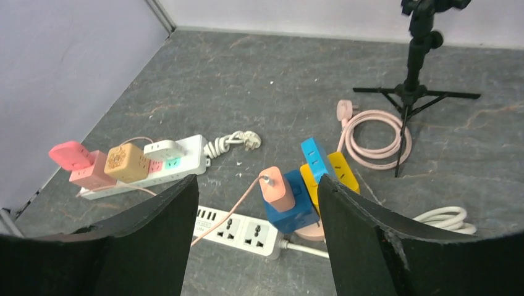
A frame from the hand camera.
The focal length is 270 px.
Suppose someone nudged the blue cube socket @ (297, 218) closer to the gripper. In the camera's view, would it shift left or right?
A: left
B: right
A

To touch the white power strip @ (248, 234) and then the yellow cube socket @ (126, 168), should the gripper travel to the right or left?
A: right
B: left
B

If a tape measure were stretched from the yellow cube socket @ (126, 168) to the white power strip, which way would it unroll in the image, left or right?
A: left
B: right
B

